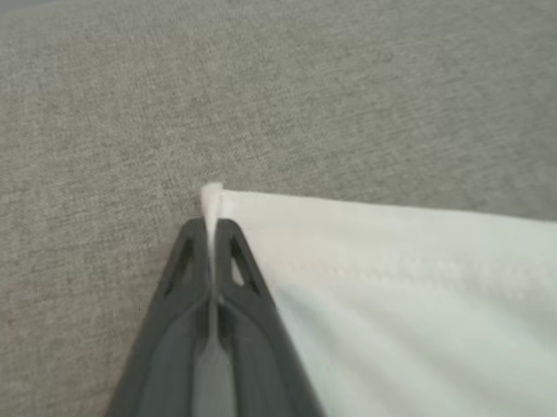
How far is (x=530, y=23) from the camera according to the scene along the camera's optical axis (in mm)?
166

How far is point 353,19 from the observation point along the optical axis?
6.11 inches

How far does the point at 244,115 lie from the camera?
128mm

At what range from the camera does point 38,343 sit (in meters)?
0.091

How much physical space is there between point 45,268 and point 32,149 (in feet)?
0.127

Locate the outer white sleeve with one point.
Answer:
(484, 316)

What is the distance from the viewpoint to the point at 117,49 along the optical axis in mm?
137

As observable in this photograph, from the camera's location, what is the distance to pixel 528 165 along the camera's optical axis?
132 millimetres

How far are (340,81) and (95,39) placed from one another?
8.7 cm

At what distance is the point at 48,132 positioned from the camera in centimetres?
11.7

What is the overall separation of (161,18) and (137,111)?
4.7 cm

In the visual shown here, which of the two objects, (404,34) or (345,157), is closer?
(345,157)

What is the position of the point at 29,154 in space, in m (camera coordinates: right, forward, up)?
(-0.073, 0.113, 0.015)

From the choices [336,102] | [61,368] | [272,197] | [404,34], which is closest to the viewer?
[61,368]

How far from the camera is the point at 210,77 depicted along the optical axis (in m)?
0.134

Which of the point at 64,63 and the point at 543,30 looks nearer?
the point at 64,63

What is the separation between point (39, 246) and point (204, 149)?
0.169 feet

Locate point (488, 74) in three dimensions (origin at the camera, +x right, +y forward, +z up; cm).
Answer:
(7.1, 14.8, 4.5)
